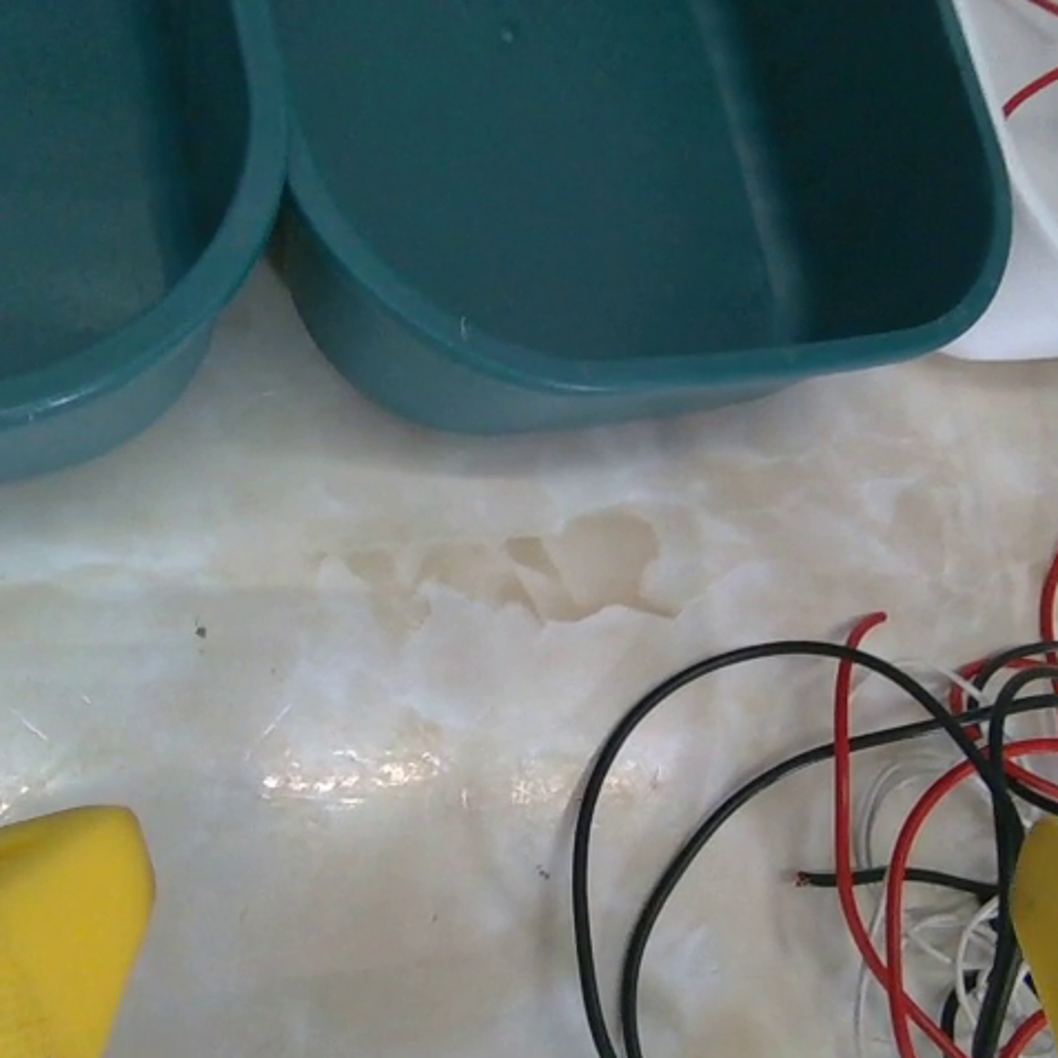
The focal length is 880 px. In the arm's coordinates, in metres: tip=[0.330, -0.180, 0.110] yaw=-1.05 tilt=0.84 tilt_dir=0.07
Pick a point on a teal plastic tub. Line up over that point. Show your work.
Teal plastic tub: pixel (577, 211)
Where the gripper would land: (377, 823)
Gap right in the picture: about 0.040 m
Gap up in the picture: about 0.151 m
Picture right, in the arm's axes = (cos(yaw), sin(yaw)) = (cos(-1.05), sin(-1.05)) = (0.498, -0.867)
Picture up, in the arm's axes = (-sin(yaw), cos(yaw)) = (0.867, 0.498)
Move = gap right * picture right + gap up * picture up = 0.040 * (0.498, -0.867) + 0.151 * (0.867, 0.498) = (0.151, 0.041) m
New position = tip + move = (0.330, -0.180) + (0.151, 0.041) = (0.481, -0.139) m
Length of the move = sqrt(0.151^2 + 0.041^2) = 0.156 m
Lined up to begin with (within 0.02 m)? 0.156 >= 0.02, so no
